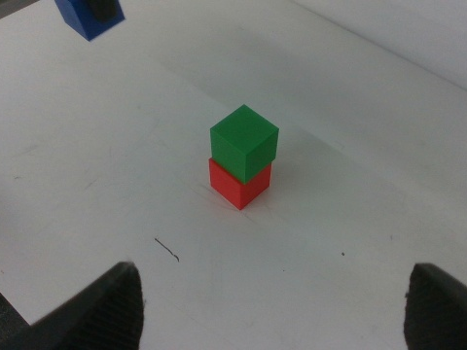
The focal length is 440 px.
<question>How far must the fingertips go to be at the green cube near (244, 143)?
a: 119.4 centimetres b: 31.7 centimetres c: 49.3 centimetres d: 76.7 centimetres</question>
<answer>b</answer>
<question>How far must the fingertips go to be at the red cube near (236, 187)?
a: 24.7 centimetres b: 35.8 centimetres</question>
<answer>b</answer>
